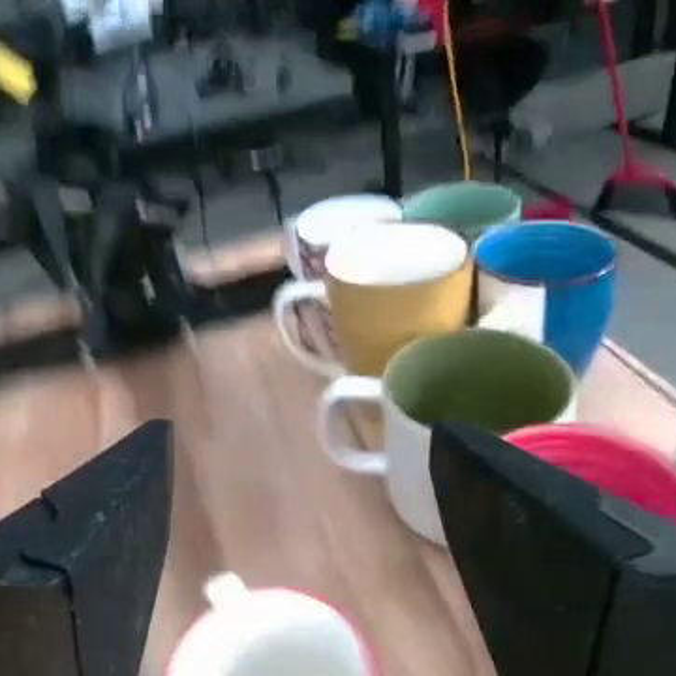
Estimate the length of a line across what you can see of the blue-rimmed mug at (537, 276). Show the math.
Physical span ≈ 8.8 cm
Edges: (476, 246), (609, 312)
Span in the image = √((609 − 476)² + (312 − 246)²) = 148 px
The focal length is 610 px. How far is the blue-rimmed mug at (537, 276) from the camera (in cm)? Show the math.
Distance = focal length × physical span / span in the image = 610 × 8.8 / 148 = 36.3 cm
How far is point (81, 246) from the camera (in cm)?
44.7
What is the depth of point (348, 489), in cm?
44.6
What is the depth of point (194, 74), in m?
0.999
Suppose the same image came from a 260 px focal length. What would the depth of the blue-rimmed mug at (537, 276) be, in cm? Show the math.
Distance = focal length × physical span / span in the image = 260 × 8.8 / 148 = 15.5 cm
